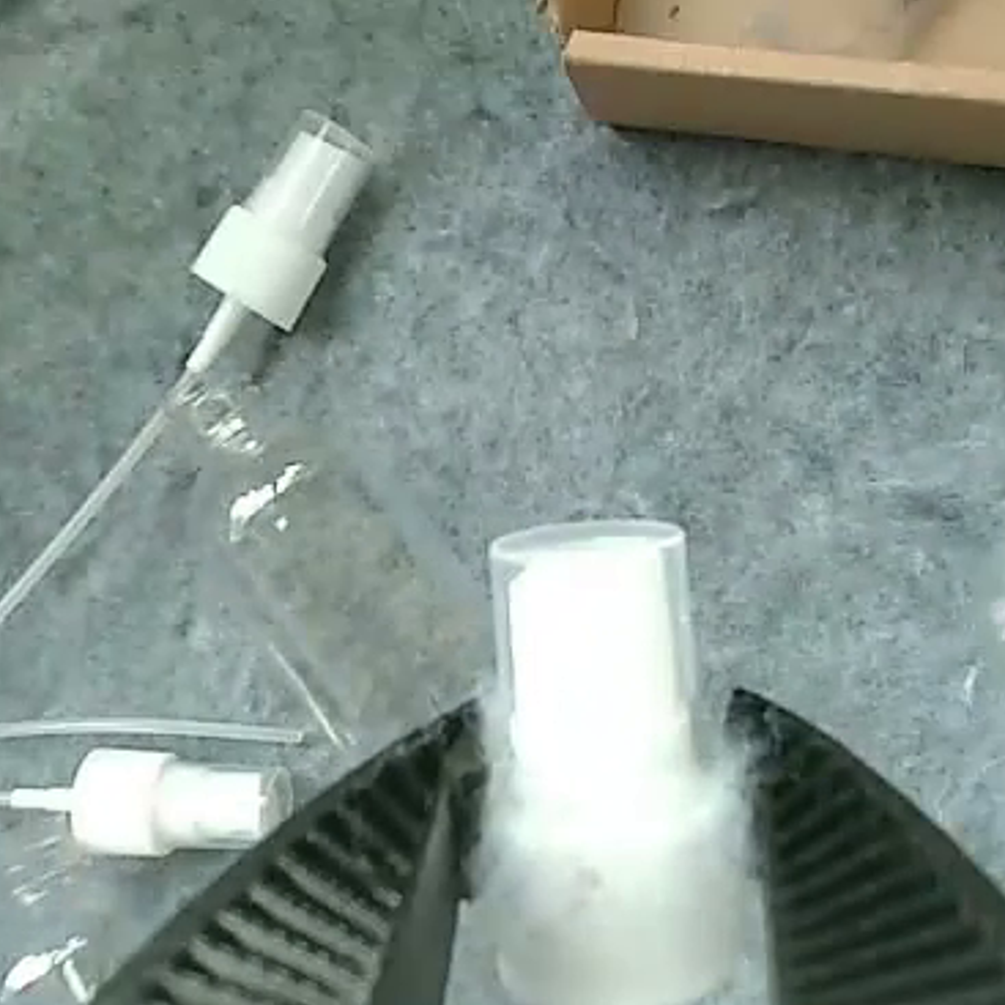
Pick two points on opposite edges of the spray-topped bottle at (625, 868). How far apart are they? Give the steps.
Physical size ≈ 2.4 cm
Edge pixels: (486, 868), (743, 868)
Size in the image = 743 − 486 = 257 px
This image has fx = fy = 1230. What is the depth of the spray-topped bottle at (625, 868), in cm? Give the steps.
Distance = focal length × physical size ÷ size in the image = 1230 × 2.4 ÷ 257 = 11.5 cm
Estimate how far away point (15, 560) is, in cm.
27.4
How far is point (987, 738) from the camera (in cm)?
24.7
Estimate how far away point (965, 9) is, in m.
0.24
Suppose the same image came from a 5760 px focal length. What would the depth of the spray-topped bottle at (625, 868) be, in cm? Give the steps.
Distance = focal length × physical size ÷ size in the image = 5760 × 2.4 ÷ 257 = 53.8 cm
